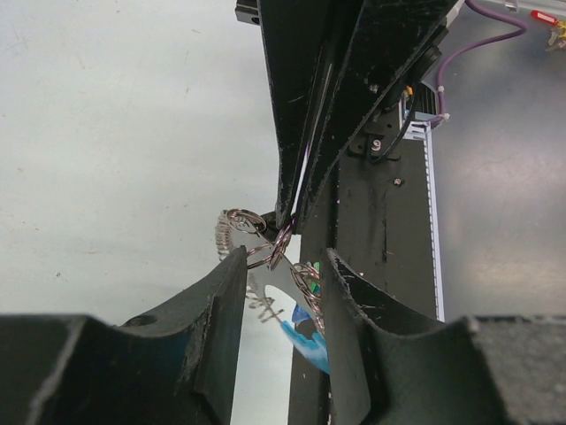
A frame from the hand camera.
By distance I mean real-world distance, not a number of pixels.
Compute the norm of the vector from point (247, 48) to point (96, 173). 26.7 centimetres
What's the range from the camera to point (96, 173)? 39.2 centimetres
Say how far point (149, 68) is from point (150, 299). 30.2 centimetres
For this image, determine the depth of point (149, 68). 45.4 centimetres
